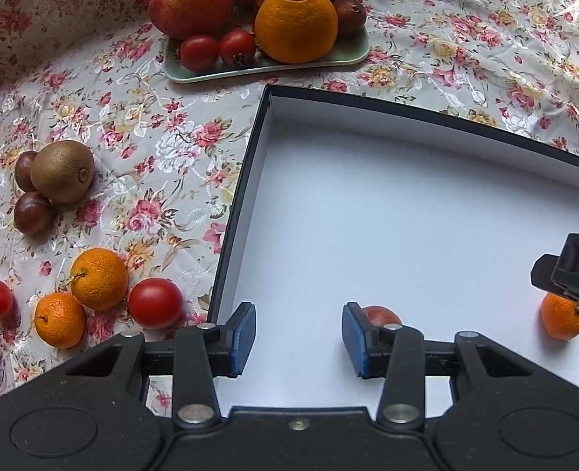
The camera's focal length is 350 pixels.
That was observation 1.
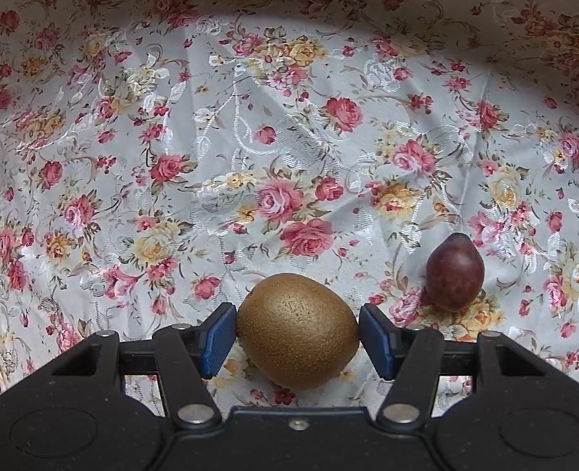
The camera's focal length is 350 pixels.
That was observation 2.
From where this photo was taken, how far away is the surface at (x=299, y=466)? 4.8 cm
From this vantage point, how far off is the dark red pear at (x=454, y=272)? 16.4 cm
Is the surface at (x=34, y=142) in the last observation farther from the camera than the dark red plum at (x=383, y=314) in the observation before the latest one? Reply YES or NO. YES
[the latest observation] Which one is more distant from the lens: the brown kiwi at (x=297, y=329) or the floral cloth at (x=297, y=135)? the floral cloth
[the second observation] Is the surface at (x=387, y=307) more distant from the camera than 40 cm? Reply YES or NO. NO
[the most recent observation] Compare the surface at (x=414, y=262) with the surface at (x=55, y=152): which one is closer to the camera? the surface at (x=414, y=262)
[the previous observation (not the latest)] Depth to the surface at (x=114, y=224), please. 23.7 cm
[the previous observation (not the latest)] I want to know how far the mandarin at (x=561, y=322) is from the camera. 17.9 cm
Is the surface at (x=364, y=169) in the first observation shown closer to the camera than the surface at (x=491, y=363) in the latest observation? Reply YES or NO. NO
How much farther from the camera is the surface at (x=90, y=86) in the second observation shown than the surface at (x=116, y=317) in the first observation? 3.3 cm
